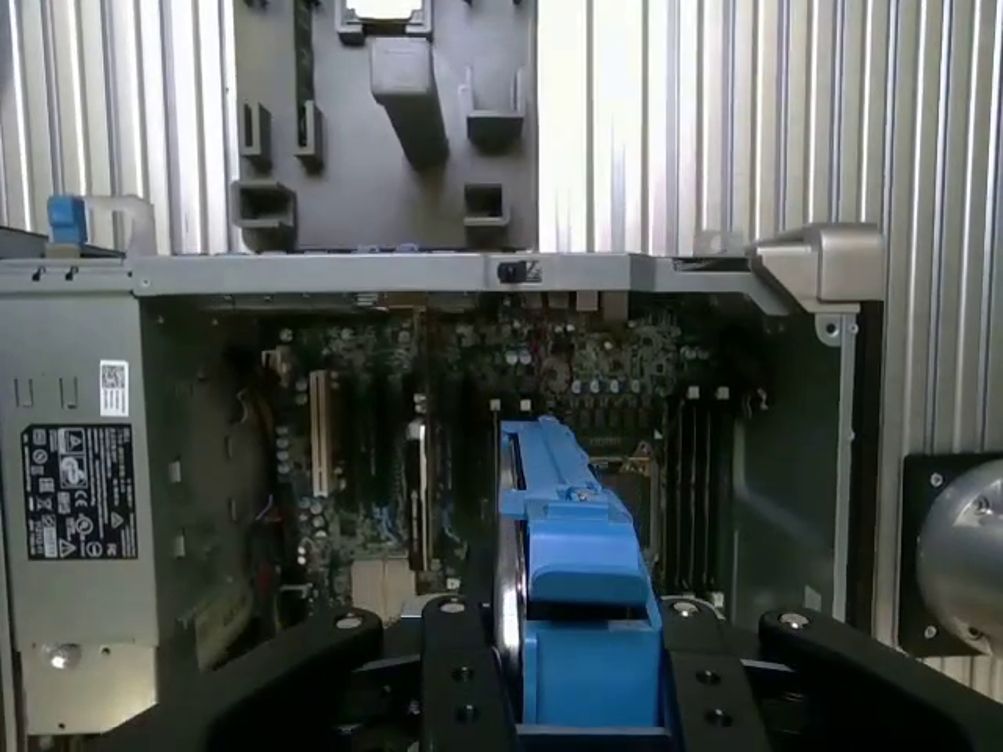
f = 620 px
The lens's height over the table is 45.0 cm.
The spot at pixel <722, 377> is 2.9 cm above the table.
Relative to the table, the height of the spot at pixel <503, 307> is 2.9 cm.
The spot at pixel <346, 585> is 2.2 cm above the table.
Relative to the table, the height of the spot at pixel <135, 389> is 16.7 cm.
